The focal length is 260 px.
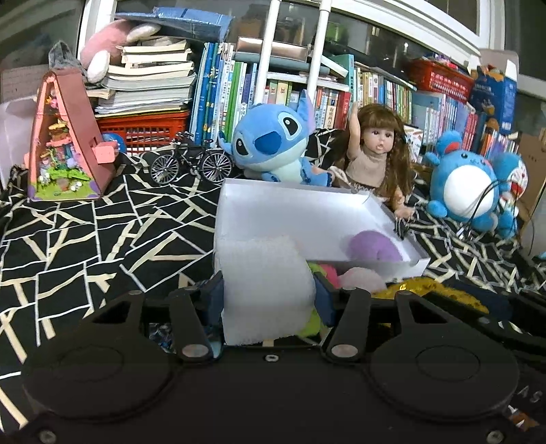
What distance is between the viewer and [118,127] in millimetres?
451

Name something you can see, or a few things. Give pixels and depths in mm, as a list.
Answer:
- pink toy house [65, 143]: 333 mm
- blue round plush [468, 184]: 469 mm
- Stitch plush [273, 140]: 425 mm
- white foam block [264, 287]: 134 mm
- white tray [300, 212]: 442 mm
- toy bicycle [191, 162]: 501 mm

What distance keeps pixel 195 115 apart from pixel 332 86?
31.7cm

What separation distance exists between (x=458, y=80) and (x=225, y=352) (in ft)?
2.928

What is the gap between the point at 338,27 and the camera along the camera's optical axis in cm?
64.5

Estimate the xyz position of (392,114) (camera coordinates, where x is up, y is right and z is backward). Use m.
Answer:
(0.208, 0.251, -0.456)

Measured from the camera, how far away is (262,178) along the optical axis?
0.499 metres

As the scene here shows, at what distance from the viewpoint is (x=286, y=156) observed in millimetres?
453

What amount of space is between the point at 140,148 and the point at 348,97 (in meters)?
0.482

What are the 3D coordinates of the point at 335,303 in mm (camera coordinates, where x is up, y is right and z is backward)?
(-37, 27, -101)

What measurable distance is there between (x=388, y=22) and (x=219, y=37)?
567 mm

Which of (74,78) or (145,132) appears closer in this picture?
(74,78)

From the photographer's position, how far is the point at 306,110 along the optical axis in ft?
1.591

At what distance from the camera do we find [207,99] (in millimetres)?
485

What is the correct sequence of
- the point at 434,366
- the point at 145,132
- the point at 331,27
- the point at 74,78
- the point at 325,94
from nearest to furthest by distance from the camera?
the point at 434,366
the point at 74,78
the point at 145,132
the point at 325,94
the point at 331,27

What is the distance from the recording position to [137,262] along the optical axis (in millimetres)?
275

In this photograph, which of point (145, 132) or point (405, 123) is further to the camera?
point (405, 123)

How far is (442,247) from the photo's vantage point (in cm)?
41.2
